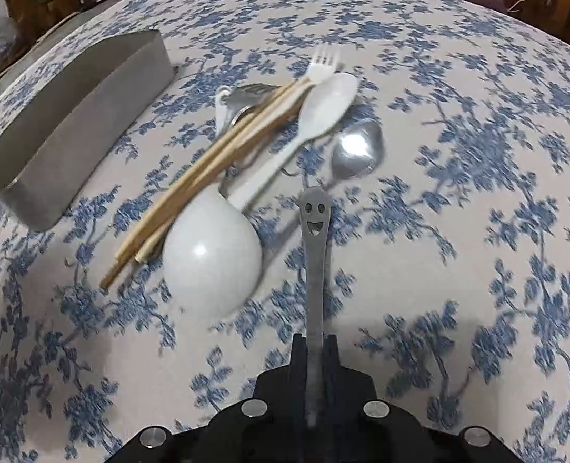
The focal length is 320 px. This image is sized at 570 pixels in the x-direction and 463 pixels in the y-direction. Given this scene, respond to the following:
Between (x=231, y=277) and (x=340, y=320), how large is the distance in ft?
0.184

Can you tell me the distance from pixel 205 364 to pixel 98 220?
0.436 ft

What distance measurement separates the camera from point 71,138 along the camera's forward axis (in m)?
0.201

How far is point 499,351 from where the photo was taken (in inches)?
5.08

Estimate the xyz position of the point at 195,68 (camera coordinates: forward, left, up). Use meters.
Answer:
(0.296, 0.094, 0.169)

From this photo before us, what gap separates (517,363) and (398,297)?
0.075 metres

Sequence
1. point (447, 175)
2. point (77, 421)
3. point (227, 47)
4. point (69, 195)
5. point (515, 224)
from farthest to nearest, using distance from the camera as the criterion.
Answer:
point (227, 47)
point (69, 195)
point (447, 175)
point (515, 224)
point (77, 421)

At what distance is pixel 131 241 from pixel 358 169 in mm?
140

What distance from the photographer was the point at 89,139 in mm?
218

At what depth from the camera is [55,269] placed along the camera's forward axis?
18.7 cm

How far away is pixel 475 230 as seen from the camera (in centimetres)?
16.6

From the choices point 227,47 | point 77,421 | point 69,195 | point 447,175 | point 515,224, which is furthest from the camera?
point 227,47

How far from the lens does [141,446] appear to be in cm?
5.9

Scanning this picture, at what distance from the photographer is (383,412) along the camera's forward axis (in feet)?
0.234

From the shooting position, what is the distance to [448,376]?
0.127m

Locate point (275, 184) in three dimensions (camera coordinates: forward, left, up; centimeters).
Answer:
(19.8, 0.6, 2.9)

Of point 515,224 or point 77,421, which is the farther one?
point 515,224

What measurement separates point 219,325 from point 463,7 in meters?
0.586

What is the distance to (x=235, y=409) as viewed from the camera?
75 millimetres

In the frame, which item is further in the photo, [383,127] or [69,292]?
[383,127]

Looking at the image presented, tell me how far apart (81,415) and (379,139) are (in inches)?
9.62

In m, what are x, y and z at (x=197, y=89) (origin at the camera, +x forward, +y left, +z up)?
(0.272, 0.082, 0.132)

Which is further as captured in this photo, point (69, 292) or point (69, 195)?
point (69, 195)
